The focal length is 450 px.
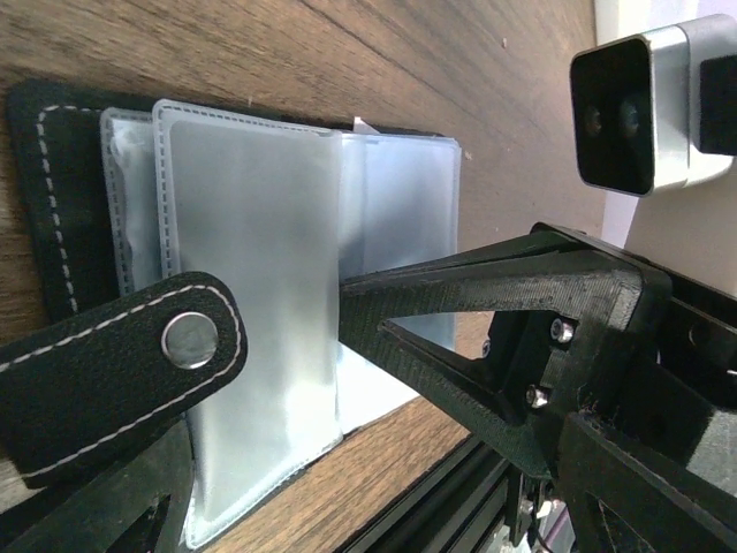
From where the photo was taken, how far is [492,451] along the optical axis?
31.4 centimetres

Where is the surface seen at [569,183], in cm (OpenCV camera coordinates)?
(18.3, -9.0, 41.8)

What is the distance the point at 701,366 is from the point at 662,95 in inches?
2.59

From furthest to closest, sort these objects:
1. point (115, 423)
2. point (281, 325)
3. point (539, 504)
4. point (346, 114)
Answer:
point (539, 504)
point (346, 114)
point (281, 325)
point (115, 423)

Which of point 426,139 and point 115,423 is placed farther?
point 426,139

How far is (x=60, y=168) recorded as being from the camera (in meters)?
0.076

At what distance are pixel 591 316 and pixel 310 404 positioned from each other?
0.080 meters

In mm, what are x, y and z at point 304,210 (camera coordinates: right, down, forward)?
(-18, -18, 117)

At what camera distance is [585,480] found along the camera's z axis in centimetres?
8.2

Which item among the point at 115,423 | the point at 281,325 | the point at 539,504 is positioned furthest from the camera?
the point at 539,504

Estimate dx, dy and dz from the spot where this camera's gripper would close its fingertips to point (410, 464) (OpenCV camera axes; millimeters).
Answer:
(17, 50, 112)

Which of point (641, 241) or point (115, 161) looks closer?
point (115, 161)

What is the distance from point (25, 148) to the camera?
7.3 cm

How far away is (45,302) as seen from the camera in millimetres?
78

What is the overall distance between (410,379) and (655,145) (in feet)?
0.294

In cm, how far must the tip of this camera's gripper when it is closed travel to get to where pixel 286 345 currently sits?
3.7

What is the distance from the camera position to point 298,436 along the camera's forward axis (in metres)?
0.128

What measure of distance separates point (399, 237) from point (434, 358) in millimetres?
44

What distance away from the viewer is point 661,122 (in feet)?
0.362

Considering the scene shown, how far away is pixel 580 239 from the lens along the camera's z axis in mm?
141

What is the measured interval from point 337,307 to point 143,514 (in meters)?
0.071

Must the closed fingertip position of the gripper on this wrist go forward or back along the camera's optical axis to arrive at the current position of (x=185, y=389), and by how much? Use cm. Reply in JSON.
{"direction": "back", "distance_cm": 1.9}

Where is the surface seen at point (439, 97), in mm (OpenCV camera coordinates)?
(28, -78, 193)

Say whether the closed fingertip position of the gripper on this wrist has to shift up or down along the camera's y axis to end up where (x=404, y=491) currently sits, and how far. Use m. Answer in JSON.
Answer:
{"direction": "down", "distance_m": 0.063}

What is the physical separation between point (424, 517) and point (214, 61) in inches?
8.91

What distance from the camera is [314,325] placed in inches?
4.98

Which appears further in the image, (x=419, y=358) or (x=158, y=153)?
(x=419, y=358)
